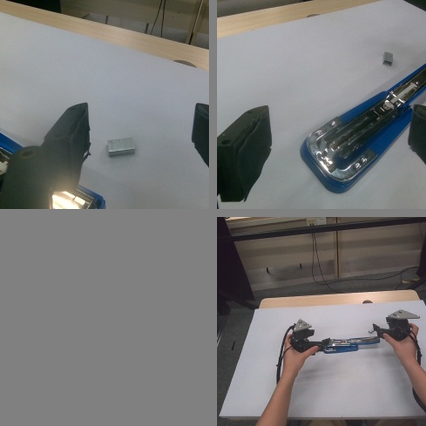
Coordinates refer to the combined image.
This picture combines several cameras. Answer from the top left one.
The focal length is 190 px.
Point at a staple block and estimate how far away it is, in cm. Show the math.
Location: (121, 146)
Opposite edges: (107, 148), (134, 145)
Size in the image = sqrt((134 - 107)^2 + (148 - 145)^2) = 27 px
Real size: about 2.4 cm
Depth = focal length * real size / size in the image = 190 * 2.4 / 27 = 16.9 cm
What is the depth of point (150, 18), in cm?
133.4
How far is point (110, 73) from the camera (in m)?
0.256
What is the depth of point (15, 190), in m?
0.052
